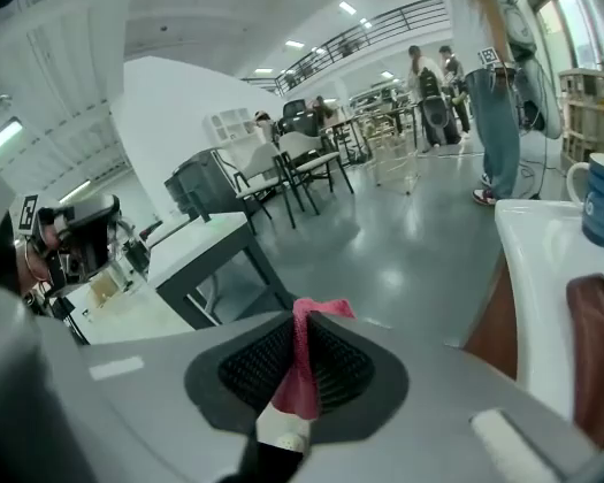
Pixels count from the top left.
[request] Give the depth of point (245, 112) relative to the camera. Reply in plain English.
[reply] Estimated at 10.1 feet.
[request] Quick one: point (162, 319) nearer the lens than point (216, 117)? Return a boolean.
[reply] True
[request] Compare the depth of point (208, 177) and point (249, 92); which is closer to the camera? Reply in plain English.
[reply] Point (208, 177), I think.
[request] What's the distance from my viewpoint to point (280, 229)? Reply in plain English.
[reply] Around 5.4 feet.
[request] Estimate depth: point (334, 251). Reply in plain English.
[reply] It's roughly 3.5 feet from the lens.
